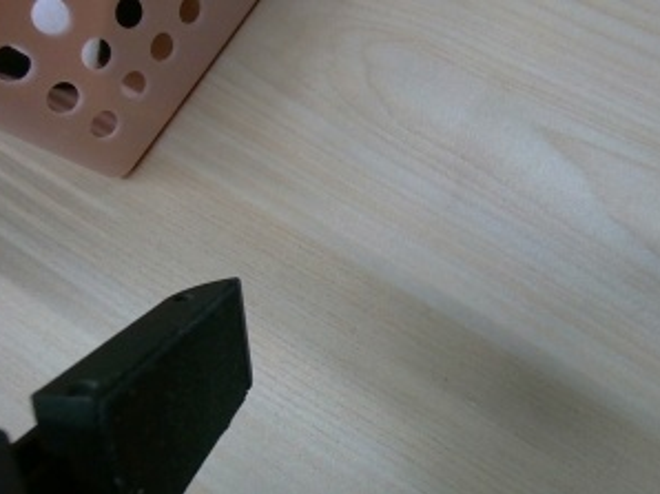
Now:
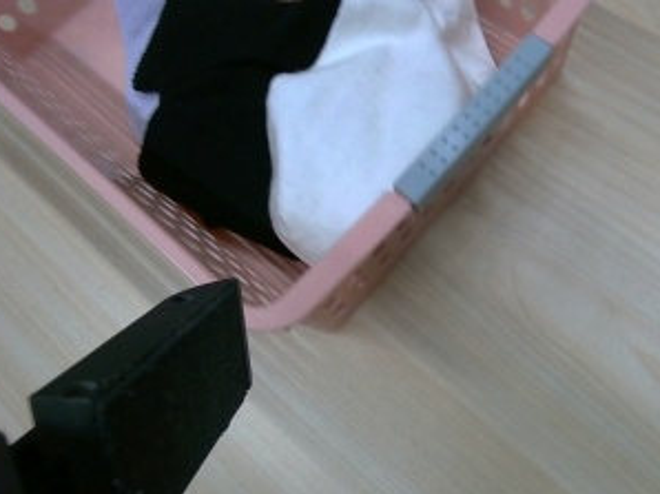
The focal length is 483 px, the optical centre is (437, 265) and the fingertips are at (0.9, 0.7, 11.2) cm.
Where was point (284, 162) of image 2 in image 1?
out of view
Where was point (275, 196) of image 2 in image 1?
out of view
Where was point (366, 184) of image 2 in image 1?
out of view
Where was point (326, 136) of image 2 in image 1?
out of view
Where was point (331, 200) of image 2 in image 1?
out of view
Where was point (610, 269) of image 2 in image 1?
[498, 34]
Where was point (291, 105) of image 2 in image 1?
out of view
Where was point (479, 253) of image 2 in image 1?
[316, 44]
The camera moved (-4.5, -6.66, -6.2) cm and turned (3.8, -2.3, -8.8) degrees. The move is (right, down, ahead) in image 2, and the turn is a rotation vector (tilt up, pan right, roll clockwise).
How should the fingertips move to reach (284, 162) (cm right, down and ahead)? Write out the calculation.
Match in image 1: out of view, so can't triangulate
Depth ~ 19.9 cm
Right of the camera = (x - centre x) * depth / focal length = (284 - 437) * 19.9 / 483 = -6.3 cm
Down from the camera = (y - centre y) * depth / focal length = (162 - 265) * 19.9 / 483 = -4.2 cm
Offset = (right, down, depth) - fingertips = (-6.3, -4.2, 19.9) - (0.9, 0.7, 11.2) = (-7.2, -4.9, 8.7) cm
If I closed now, would that point be between the fingertips? no
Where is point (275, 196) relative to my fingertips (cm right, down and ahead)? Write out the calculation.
Match in image 1: out of view, so can't triangulate
Depth ~ 19.8 cm
Right of the camera = (x - centre x) * depth / focal length = (275 - 437) * 19.8 / 483 = -6.6 cm
Down from the camera = (y - centre y) * depth / focal length = (196 - 265) * 19.8 / 483 = -2.8 cm
Offset = (right, down, depth) - fingertips = (-6.6, -2.8, 19.8) - (0.9, 0.7, 11.2) = (-7.5, -3.5, 8.6) cm
If I closed now, would that point be between the fingertips? no
